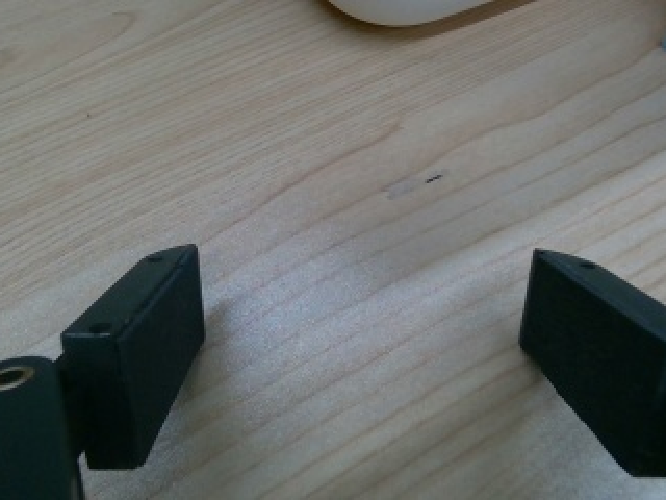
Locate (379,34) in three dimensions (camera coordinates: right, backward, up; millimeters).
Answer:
(16, -156, 74)

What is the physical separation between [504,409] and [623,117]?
0.10 m

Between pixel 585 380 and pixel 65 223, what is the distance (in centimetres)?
12.2

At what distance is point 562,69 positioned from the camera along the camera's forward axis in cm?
15.0

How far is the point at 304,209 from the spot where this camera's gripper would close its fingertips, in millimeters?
24

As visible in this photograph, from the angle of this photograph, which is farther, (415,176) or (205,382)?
(415,176)

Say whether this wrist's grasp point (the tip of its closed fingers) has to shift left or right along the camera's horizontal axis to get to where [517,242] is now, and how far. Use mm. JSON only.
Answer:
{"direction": "right", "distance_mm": 41}

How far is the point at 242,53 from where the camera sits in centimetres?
14.9

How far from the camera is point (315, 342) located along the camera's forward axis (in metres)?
0.10

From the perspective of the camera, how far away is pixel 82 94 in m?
0.14

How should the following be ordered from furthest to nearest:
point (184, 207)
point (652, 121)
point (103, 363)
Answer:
point (652, 121), point (184, 207), point (103, 363)

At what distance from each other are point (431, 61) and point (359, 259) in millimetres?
79

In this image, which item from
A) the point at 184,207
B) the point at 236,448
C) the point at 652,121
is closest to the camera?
the point at 236,448

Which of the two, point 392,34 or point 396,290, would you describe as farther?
point 392,34

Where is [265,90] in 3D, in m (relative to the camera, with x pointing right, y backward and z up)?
(-0.021, -0.142, 0.050)

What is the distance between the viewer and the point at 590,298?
2.91 inches

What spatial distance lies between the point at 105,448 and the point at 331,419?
46 mm

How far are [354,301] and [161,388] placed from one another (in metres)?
0.05

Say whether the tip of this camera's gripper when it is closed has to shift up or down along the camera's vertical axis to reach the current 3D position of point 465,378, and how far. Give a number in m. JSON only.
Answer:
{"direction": "down", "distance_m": 0.021}

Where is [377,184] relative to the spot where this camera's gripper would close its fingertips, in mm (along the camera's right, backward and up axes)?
(6, -12, 26)

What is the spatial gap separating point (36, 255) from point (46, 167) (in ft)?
0.09

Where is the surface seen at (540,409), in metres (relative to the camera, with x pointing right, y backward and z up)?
(0.044, -0.098, -0.034)

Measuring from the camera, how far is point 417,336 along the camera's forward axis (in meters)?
0.10

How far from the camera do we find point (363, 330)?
0.10m

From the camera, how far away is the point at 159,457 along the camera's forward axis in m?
0.09

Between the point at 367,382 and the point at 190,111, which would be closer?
the point at 367,382

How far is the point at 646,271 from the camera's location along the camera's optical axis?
0.376 ft
